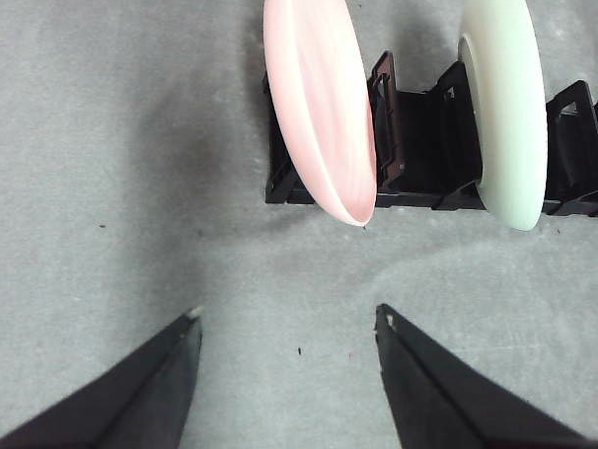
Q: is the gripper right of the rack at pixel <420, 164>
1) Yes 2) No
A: 2) No
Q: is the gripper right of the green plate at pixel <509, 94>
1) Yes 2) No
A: 2) No
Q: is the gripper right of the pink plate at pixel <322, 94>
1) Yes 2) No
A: 2) No
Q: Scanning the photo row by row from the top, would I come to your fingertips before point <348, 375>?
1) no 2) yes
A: 2) yes
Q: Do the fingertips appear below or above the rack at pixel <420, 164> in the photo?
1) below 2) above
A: 1) below
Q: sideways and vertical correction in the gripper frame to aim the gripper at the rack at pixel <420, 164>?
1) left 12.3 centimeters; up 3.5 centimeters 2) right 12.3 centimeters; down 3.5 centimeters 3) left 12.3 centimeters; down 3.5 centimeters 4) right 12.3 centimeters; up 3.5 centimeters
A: 2) right 12.3 centimeters; down 3.5 centimeters
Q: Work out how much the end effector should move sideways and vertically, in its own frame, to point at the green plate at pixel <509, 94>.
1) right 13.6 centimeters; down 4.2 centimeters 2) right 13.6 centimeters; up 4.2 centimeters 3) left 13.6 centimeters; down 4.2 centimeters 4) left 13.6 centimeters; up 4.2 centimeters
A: 2) right 13.6 centimeters; up 4.2 centimeters
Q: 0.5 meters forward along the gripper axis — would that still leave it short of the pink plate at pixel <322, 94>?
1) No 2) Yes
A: 1) No
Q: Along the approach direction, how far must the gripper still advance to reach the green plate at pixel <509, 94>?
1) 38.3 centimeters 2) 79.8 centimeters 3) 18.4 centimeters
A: 3) 18.4 centimeters
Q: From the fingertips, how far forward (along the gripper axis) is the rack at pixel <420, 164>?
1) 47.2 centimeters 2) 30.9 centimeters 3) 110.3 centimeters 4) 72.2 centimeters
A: 2) 30.9 centimeters
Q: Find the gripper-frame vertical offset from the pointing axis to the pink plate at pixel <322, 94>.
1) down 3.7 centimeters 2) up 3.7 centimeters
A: 2) up 3.7 centimeters
